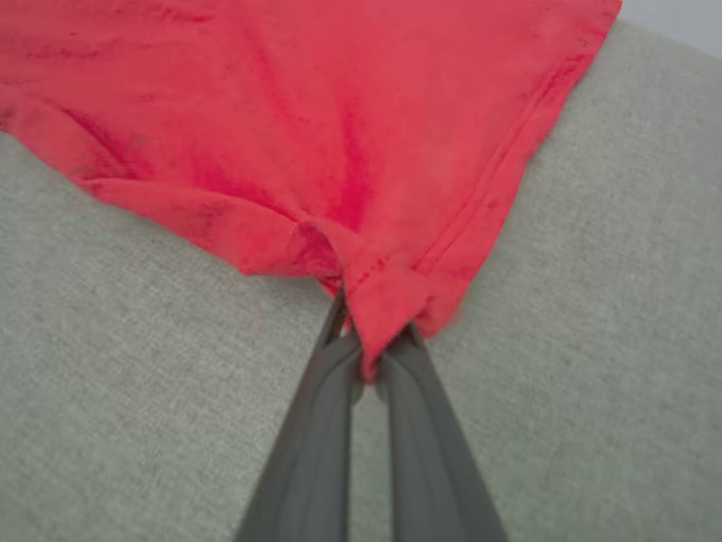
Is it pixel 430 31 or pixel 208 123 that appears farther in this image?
pixel 430 31

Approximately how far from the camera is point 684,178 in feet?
0.613

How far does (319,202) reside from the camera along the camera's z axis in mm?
164

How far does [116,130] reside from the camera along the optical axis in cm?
17.2

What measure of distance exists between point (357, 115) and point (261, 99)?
0.047m

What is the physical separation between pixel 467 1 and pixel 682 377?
0.747 feet

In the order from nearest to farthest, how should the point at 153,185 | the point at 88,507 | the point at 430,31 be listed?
the point at 88,507 → the point at 153,185 → the point at 430,31

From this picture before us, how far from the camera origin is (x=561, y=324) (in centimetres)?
15.3

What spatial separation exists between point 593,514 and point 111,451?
0.542 ft

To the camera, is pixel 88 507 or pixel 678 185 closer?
pixel 88 507

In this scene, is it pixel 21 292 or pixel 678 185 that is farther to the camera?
pixel 678 185

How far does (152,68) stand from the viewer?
19.2 centimetres

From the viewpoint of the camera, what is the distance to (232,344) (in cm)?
14.5

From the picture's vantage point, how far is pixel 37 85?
7.23 inches

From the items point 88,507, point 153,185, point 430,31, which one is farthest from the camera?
point 430,31

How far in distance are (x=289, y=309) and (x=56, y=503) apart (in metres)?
0.101

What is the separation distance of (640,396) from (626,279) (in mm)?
48

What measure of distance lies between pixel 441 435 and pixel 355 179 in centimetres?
12.8

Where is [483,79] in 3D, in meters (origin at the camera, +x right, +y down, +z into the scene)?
(0.064, -0.100, 0.198)

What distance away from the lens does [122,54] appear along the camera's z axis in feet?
0.640

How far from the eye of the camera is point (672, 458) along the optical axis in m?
0.136

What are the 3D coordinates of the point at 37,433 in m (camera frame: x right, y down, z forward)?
(-0.114, 0.057, 0.135)

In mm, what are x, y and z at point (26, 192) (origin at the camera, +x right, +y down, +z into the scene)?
(-146, -34, 166)
